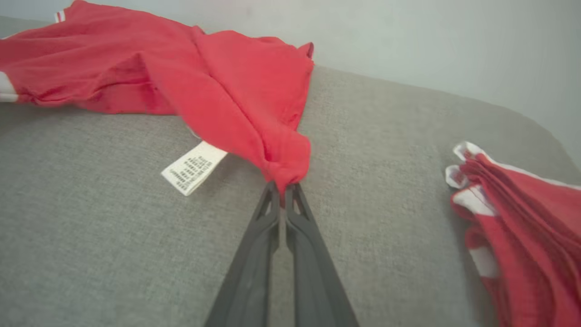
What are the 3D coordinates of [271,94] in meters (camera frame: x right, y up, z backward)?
(-0.015, 0.073, -0.188)

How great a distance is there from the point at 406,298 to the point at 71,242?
0.195m

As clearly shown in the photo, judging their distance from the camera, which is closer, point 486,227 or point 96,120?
point 486,227

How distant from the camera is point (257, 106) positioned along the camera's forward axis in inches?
6.50

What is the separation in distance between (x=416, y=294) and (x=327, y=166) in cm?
9.9

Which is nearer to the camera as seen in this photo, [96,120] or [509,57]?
[96,120]

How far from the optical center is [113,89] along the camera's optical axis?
18.0 centimetres

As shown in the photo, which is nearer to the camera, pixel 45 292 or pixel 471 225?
pixel 45 292

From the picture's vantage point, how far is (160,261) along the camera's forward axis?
0.121 meters

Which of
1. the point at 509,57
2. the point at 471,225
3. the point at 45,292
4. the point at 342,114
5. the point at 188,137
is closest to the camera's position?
the point at 45,292

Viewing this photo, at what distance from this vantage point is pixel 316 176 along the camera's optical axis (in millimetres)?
163

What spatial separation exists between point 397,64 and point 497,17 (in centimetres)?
14.8

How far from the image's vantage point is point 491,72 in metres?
0.362

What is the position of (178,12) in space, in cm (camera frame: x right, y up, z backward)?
(-20.4, 30.8, -39.8)

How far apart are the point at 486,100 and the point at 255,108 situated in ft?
1.542

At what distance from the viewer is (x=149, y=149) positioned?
162mm

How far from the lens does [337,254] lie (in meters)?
0.133

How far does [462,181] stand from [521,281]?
78 millimetres

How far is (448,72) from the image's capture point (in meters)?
0.380

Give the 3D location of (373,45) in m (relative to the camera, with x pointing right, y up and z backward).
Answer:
(0.144, 0.231, -0.375)

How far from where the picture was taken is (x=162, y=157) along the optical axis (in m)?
0.159

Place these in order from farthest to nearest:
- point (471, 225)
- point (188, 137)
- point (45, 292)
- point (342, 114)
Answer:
point (342, 114)
point (188, 137)
point (471, 225)
point (45, 292)

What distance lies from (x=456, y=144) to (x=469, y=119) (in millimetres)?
65
